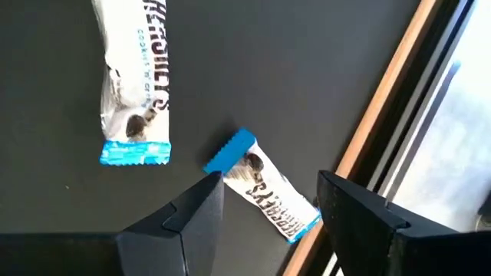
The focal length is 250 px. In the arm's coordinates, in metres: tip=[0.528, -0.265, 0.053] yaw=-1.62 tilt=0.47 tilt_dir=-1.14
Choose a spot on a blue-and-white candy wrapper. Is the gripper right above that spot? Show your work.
Blue-and-white candy wrapper: pixel (255, 179)
Where the gripper would land: (243, 162)
Offset right in the image ≈ 0.007 m
Offset up in the image ≈ -0.011 m
Image right, in the arm's axes = (cos(yaw), sin(yaw)) = (cos(-1.62), sin(-1.62)) = (-0.049, -0.999)
Image up, in the arm's axes = (-sin(yaw), cos(yaw)) = (0.999, -0.049)
Move = offset right × image right + offset up × image up = 0.007 × (-0.049, -0.999) + (-0.011) × (0.999, -0.049) = (-0.011, -0.006) m
Target = tip + move = (0.528, -0.265) + (-0.011, -0.006) = (0.517, -0.271) m
Length of the move = √((-0.011)² + (-0.006)²) = 0.013 m
Lined up (within 0.02 m)? 0.013 < 0.02, so yes
